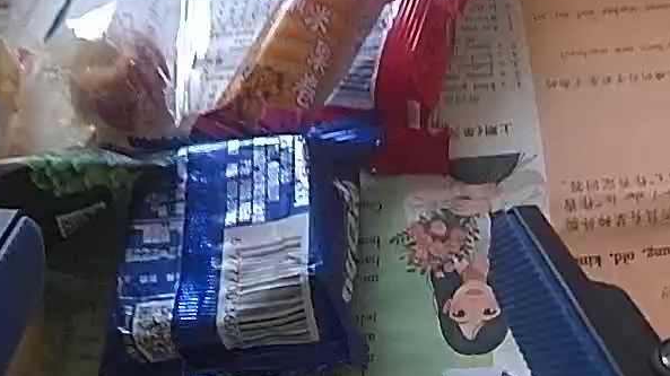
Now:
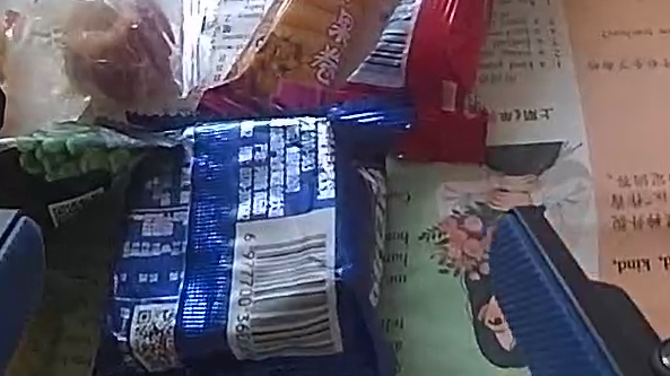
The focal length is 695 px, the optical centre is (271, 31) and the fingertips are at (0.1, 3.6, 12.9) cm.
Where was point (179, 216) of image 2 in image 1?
[174, 225]
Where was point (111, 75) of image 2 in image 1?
[112, 107]
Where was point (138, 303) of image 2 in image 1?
[139, 301]
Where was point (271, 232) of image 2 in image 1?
[254, 235]
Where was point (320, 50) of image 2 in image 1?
[300, 77]
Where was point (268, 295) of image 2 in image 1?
[251, 289]
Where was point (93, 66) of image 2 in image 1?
[96, 99]
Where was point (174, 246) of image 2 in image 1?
[170, 251]
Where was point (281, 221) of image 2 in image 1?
[263, 226]
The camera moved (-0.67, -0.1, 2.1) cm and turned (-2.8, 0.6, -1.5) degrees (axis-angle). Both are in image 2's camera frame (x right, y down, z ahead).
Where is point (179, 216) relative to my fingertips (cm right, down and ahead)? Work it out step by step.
Same point in image 1: (174, 225)
Lens distortion: too large to triangulate
Estimated depth ≈ 14.4 cm
Right of the camera = (x - centre x) · depth / focal length = (179 - 271) · 14.4 / 695 = -1.9 cm
Down from the camera = (y - centre y) · depth / focal length = (216 - 31) · 14.4 / 695 = 3.8 cm
From the fingertips = (right, down, depth) - fingertips = (-1.9, 3.8, 14.4) - (0.1, 3.6, 12.9) = (-2.0, 0.2, 1.5) cm
Is that point where the fingertips would close? maybe
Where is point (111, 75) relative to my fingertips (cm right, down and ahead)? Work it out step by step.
Same point in image 1: (112, 107)
Lens distortion: small
Corrected for the turn = (112, 107) rotated by (2.8, -0.6, 1.5) degrees = (103, 69)
Shift in x = 103 - 111 = -8 px, too small to triangulate
Estimated depth ≈ 18.2 cm
Right of the camera = (x - centre x) · depth / focal length = (111 - 271) · 18.2 / 695 = -4.2 cm
Down from the camera = (y - centre y) · depth / focal length = (75 - 31) · 18.2 / 695 = 1.2 cm
From the fingertips = (right, down, depth) - fingertips = (-4.2, 1.2, 18.2) - (0.1, 3.6, 12.9) = (-4.3, -2.4, 5.3) cm
Is that point where the fingertips would close? no
